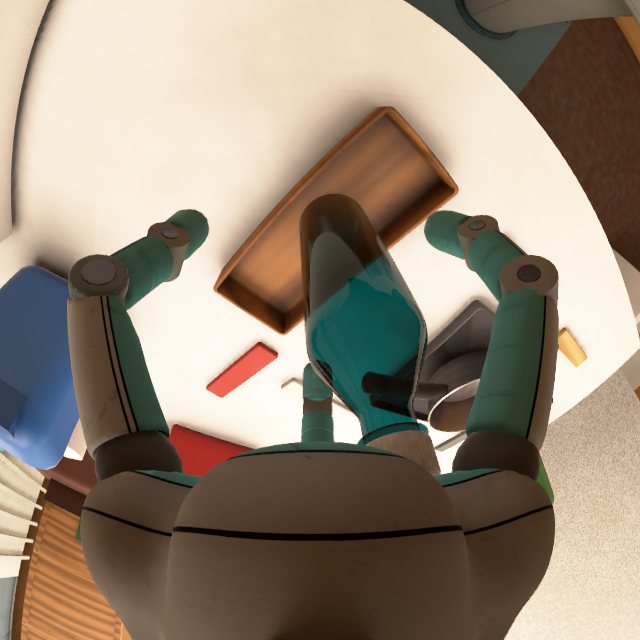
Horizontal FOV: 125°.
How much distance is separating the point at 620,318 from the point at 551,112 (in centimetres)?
103.9

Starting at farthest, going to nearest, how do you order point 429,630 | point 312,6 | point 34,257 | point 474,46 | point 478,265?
point 474,46, point 34,257, point 312,6, point 478,265, point 429,630

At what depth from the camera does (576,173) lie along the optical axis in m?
0.881

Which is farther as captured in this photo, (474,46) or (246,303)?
(474,46)

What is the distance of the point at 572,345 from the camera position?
36.0 cm

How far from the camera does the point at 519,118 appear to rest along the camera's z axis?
0.178 metres

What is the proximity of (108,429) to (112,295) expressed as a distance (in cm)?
4.3

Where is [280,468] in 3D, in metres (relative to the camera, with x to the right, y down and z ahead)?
(-0.004, 0.017, 0.030)

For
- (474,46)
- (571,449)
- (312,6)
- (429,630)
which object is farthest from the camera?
(571,449)

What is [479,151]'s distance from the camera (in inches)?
8.07

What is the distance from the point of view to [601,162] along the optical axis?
0.809 metres

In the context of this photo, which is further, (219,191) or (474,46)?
(474,46)

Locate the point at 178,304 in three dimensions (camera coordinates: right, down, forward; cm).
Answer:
(-16.6, -1.8, 31.7)

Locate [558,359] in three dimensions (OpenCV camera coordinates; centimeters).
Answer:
(42.5, 7.0, 39.7)

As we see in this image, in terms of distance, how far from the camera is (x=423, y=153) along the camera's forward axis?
0.644 feet

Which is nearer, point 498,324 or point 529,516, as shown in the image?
point 529,516

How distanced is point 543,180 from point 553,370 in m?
0.273

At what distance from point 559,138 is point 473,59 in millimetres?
1262

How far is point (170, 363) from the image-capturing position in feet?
1.268

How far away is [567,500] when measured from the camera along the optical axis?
88.4cm

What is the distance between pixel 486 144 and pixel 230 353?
375mm

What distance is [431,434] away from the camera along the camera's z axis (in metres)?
0.536

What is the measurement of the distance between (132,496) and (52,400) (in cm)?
27.5
